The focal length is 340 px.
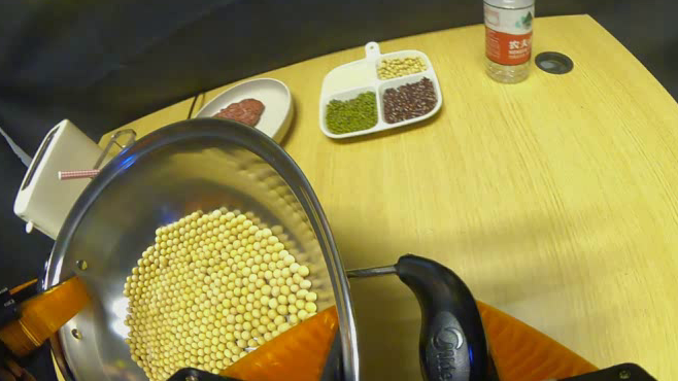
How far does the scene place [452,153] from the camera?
332 millimetres

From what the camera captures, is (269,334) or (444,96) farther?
(444,96)

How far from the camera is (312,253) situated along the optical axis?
18.1 centimetres

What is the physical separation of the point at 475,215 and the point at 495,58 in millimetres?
222

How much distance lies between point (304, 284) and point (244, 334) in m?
0.05

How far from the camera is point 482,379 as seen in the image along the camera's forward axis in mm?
82

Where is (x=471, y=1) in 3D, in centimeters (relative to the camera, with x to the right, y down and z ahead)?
(19.6, -34.1, 41.2)

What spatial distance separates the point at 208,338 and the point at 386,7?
52.8 centimetres

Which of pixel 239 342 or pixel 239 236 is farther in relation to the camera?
pixel 239 236

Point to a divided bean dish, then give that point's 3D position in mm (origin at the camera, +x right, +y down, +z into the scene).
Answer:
[381, 95], at (52, -139, 406)

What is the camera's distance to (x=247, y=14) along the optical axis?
46.0 cm

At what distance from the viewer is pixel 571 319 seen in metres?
0.20

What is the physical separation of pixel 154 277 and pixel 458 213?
274mm

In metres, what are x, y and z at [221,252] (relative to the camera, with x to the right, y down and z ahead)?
(-0.082, 0.049, 0.215)

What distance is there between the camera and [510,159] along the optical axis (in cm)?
30.1

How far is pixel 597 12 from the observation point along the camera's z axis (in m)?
0.37

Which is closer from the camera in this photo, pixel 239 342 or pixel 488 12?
pixel 239 342

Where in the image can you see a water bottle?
(508, 6)

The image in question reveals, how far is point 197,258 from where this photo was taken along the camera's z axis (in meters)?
0.22
